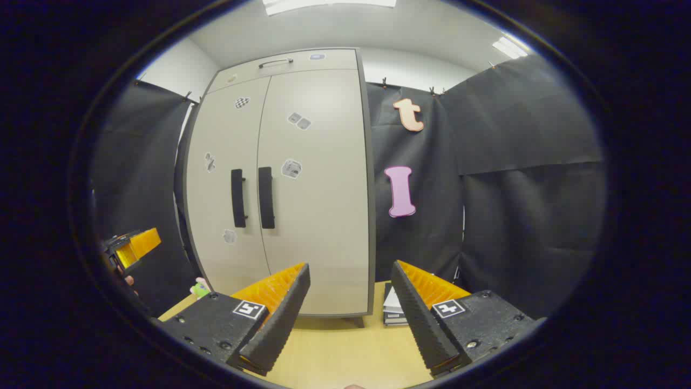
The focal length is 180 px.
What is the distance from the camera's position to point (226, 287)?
394 mm

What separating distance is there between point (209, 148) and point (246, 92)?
0.729 feet

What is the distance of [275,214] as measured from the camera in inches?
15.18

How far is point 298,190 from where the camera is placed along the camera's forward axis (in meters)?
0.386

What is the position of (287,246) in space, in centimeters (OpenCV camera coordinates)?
(-14.5, 13.2, 39.4)

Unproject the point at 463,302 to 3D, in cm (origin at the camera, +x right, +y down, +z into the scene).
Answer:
(6.5, 6.6, 6.3)

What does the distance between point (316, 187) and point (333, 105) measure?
0.241m

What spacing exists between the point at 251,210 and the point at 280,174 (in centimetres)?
12.9

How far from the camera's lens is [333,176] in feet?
1.275

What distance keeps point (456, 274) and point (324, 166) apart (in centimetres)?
129.3

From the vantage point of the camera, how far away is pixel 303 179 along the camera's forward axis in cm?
38.5

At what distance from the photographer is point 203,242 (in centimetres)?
37.4

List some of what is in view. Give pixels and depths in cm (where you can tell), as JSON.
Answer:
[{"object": "small toy", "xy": [201, 287]}, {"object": "cabinet", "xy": [313, 178], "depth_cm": 38.6}]

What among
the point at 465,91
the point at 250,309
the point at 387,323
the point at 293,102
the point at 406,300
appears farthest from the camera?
the point at 465,91

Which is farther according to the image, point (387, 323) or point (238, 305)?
point (387, 323)

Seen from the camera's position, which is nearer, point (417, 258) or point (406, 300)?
point (406, 300)

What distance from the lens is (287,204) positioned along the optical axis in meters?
0.386

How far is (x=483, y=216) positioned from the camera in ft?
2.603
